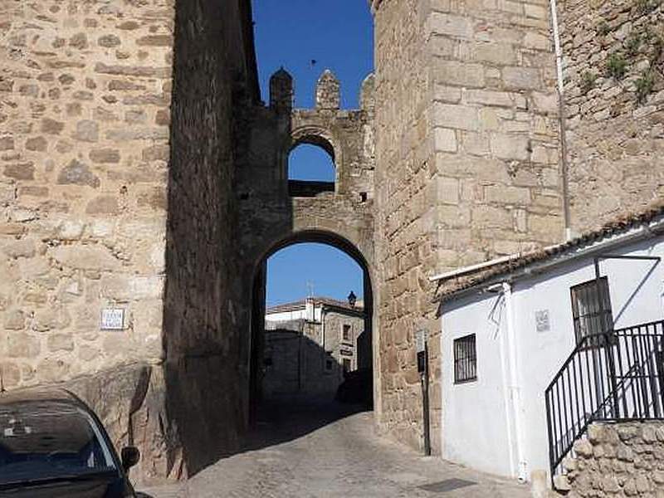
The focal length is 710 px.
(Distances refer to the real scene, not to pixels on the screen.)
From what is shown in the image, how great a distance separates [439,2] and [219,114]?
414cm

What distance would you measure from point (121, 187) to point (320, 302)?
30.8m

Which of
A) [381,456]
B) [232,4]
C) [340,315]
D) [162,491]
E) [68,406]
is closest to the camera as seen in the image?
[68,406]

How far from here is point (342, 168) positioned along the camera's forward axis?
15227mm

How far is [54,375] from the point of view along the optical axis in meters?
7.41

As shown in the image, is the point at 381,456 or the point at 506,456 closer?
the point at 506,456

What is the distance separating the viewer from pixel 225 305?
12625 millimetres

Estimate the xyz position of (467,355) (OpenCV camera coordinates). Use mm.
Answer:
(1695, 1332, 8914)

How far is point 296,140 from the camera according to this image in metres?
15.4

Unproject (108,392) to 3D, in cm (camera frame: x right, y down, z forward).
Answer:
(-222, 142, 708)

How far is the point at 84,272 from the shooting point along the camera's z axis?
7734mm

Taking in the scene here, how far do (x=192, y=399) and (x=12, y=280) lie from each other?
8.09ft

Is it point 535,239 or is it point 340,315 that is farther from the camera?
point 340,315

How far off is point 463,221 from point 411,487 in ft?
13.7

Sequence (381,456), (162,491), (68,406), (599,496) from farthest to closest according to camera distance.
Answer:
(381,456), (162,491), (599,496), (68,406)

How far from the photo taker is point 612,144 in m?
10.6

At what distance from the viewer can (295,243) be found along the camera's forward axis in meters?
16.1

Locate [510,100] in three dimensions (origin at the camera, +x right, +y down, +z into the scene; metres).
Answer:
(2.75, -2.29, 10.97)

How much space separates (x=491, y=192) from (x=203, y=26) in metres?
4.91

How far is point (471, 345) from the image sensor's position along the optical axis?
29.0 ft

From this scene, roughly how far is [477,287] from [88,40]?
5.42 metres

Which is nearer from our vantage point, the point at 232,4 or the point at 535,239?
the point at 535,239

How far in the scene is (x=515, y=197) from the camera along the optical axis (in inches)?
418
